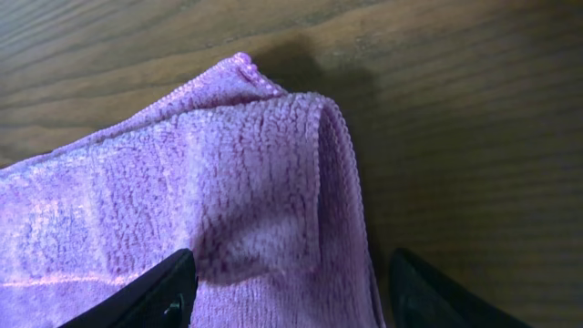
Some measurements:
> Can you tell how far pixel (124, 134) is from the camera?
around 13.5 cm
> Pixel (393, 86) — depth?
around 10.4 cm
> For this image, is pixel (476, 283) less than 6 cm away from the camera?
no
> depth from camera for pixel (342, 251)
around 9.7 cm
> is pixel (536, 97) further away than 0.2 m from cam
no
